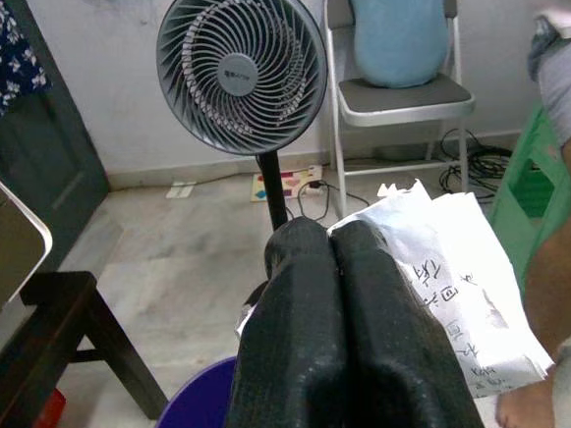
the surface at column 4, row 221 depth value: 499 mm.
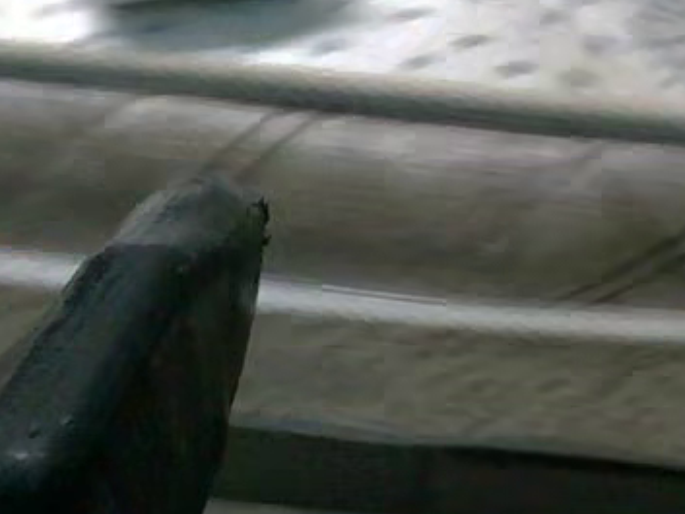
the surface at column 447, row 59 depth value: 238 mm.
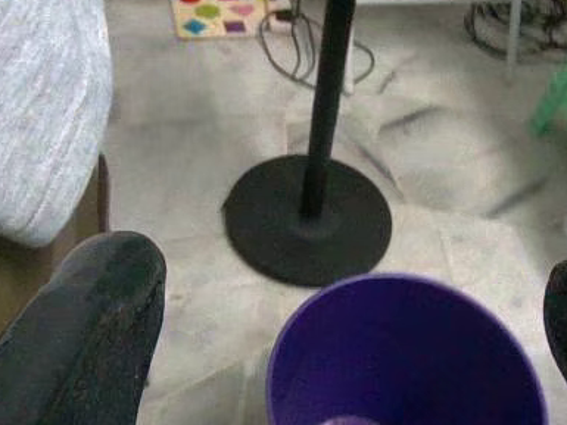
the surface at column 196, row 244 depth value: 982 mm.
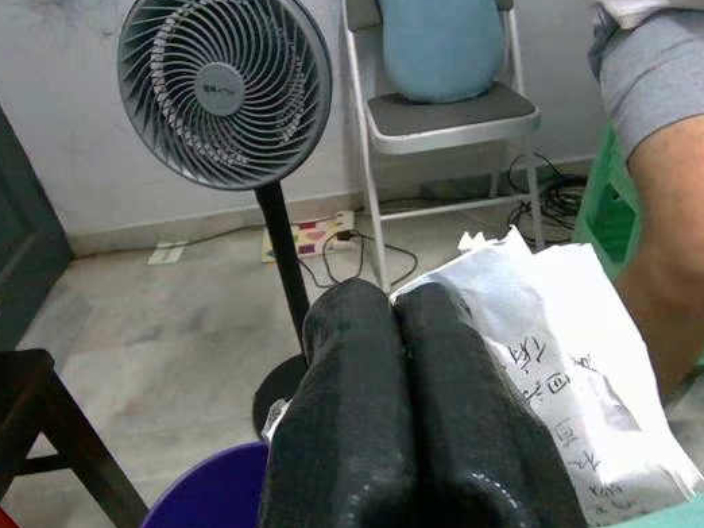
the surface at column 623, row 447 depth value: 87 mm.
